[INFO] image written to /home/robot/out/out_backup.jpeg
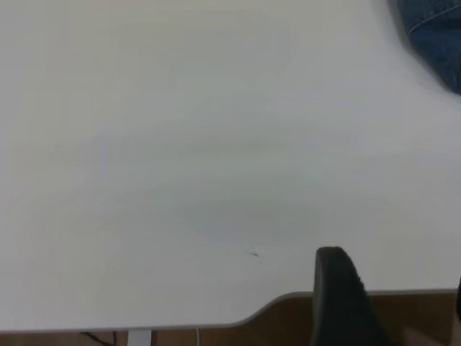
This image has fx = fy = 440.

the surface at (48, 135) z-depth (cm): 47
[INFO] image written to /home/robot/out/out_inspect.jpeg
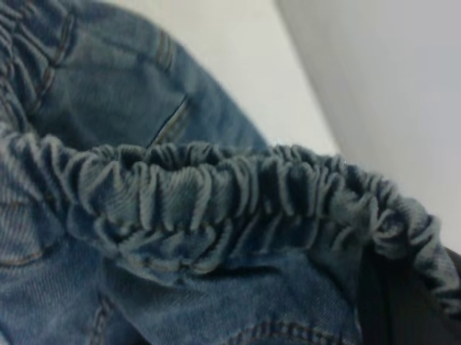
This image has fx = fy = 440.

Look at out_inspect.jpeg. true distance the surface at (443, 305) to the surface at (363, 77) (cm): 37
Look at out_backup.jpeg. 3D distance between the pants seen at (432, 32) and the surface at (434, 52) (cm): 2
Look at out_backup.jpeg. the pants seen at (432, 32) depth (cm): 48
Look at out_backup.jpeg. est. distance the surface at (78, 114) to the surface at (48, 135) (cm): 4
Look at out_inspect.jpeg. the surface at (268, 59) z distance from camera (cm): 39
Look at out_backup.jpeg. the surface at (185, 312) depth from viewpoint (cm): 39
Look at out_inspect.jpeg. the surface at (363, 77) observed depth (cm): 43
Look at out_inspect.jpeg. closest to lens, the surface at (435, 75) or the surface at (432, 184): surface at (435, 75)
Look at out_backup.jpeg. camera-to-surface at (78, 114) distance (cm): 48
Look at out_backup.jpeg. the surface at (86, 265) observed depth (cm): 41
